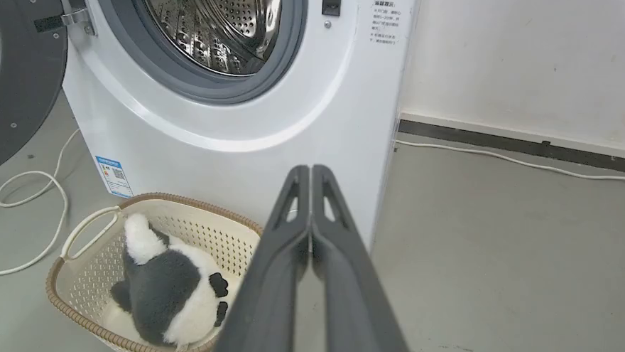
Point (x=45, y=237) from point (x=551, y=89), distance? I need it in cm. Round it. Digits only. Answer: 124
What's the camera depth reading for point (x=131, y=144)? I need it in cm. Round it. Digits only. Answer: 66
From the camera, how far is point (x=45, y=237)? I need it in cm. Round it. Digits only. Answer: 74
Is point (x=204, y=180) at less than 110 centimetres from the camera? Yes or no? Answer: yes
Next, the distance between point (x=19, y=204) and point (x=33, y=348). I need it in cm. Round it. Digits only. Answer: 42
Not the pixel distance, the real one: how far is point (x=131, y=144) from point (x=204, y=180)? I need it in cm. Round it. Digits only. Answer: 16
Which sits further from the lens, point (x=19, y=204) or point (x=33, y=348)? Answer: point (x=19, y=204)
How far is point (x=58, y=195) from where the picture was taken? I need it in cm. Round it. Digits only. Answer: 84
